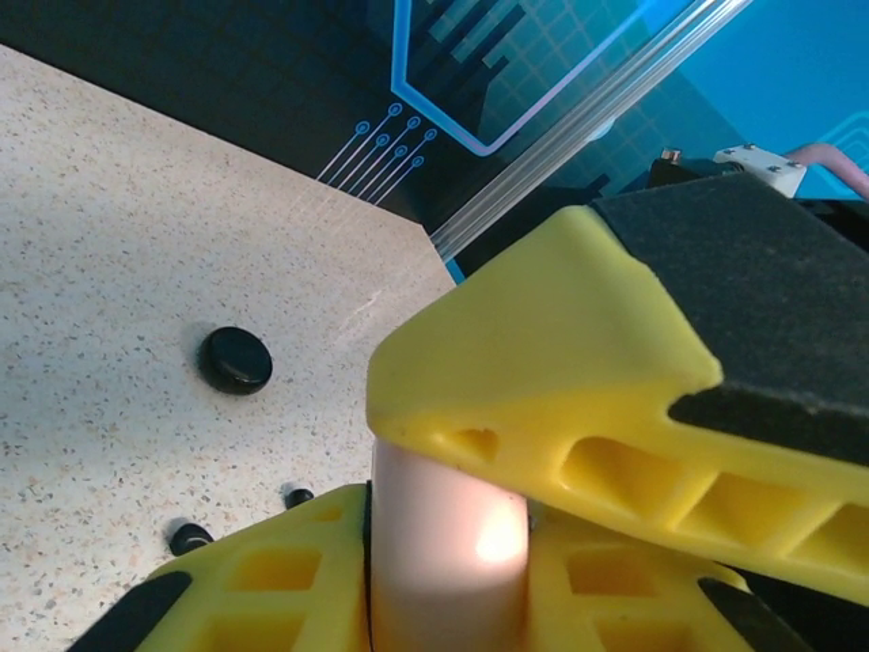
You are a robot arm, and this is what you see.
If this photo were rotated 360 degrees, which side would the black round disc be on, right or left?
[1] left
[2] right
Answer: 1
Which half, bottom or top, does the black round disc occupy after the frame is given a three-quarter turn clockwise?
[1] top
[2] bottom
Answer: 2
